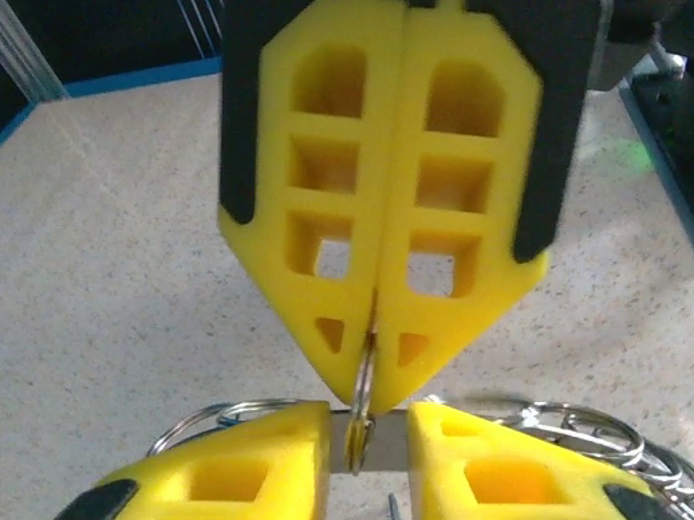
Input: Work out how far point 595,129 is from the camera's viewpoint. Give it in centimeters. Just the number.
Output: 41.8
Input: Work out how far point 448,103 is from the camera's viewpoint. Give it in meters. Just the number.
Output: 0.077
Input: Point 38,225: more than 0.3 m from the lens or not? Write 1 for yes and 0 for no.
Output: 1
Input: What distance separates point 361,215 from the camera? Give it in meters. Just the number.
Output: 0.075
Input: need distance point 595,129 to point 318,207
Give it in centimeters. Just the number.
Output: 41.3
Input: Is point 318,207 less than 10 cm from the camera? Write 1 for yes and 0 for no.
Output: 1
